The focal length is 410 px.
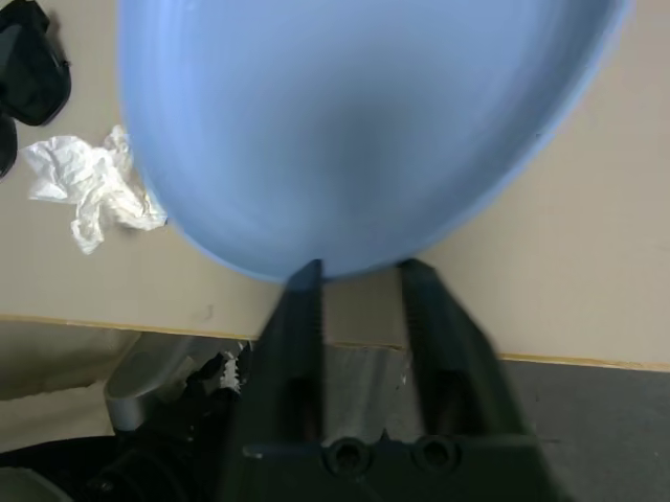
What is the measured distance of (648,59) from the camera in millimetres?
127

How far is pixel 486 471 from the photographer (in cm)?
6.1

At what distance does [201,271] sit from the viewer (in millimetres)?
228

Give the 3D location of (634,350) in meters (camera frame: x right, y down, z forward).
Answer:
(0.101, 0.034, 0.135)

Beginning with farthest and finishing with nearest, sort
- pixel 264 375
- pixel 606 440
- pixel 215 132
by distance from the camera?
pixel 606 440 > pixel 215 132 > pixel 264 375

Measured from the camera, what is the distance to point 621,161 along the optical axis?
0.131 meters

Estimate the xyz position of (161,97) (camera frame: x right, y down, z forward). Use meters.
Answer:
(-0.075, -0.068, 0.183)

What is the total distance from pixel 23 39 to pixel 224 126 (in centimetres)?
17.9

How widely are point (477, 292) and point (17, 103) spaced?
0.305 meters

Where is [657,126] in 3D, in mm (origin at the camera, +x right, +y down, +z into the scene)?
(102, -38, 126)

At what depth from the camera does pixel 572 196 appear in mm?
138

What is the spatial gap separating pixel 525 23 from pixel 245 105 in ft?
0.359

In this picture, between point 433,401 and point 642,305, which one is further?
point 642,305

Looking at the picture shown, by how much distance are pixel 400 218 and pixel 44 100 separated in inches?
10.15

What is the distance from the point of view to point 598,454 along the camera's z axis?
71.9 cm

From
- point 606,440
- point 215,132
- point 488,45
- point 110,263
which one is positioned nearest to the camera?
point 488,45

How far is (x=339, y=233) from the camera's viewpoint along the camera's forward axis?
0.500 feet

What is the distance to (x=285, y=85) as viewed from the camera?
167mm

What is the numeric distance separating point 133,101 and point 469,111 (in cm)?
14.2

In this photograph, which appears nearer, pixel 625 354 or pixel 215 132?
pixel 625 354

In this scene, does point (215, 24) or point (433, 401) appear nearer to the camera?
point (433, 401)

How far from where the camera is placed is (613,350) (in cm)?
13.8

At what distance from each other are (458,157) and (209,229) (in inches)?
4.01
